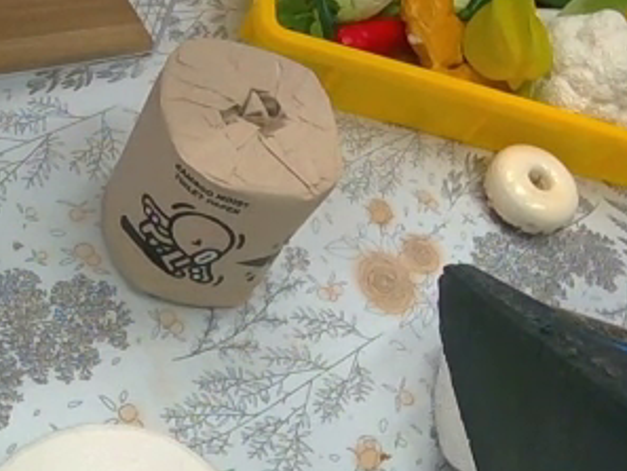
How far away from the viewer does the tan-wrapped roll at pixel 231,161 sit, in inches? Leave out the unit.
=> 15.5
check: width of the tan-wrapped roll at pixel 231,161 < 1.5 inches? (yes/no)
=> no
